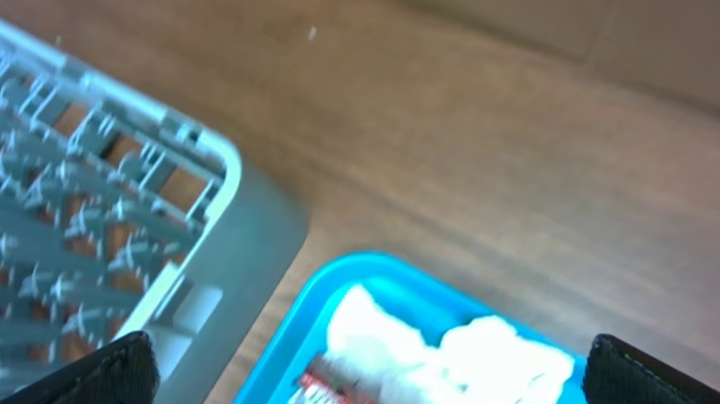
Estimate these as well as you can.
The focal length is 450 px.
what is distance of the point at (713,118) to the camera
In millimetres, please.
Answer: 309
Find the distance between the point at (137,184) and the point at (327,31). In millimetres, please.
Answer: 207
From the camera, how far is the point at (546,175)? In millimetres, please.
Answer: 318
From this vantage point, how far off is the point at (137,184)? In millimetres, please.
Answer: 363
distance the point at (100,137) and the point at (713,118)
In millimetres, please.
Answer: 481
